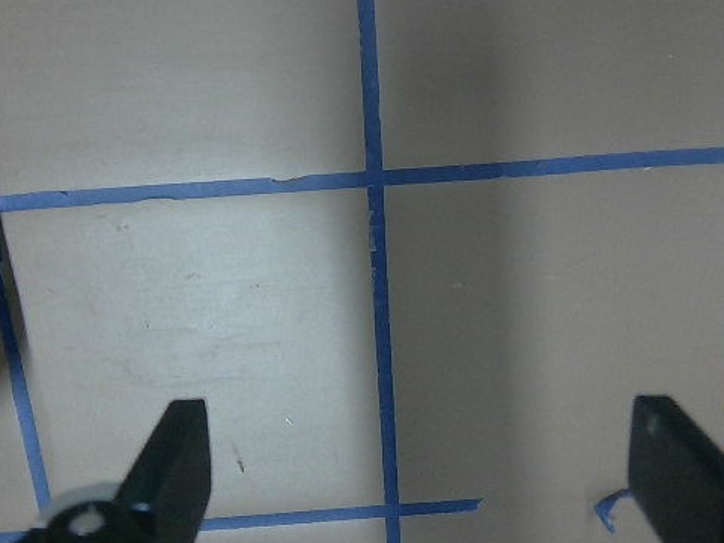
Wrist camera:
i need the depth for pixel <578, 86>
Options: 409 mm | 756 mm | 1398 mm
409 mm

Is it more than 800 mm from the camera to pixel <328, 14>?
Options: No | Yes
No

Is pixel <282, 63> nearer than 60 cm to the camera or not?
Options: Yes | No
Yes

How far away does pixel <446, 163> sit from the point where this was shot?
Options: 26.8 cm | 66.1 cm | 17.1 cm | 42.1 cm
42.1 cm

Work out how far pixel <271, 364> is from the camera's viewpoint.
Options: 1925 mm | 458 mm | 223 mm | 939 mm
458 mm

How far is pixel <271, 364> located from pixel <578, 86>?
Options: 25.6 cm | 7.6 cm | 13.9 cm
25.6 cm

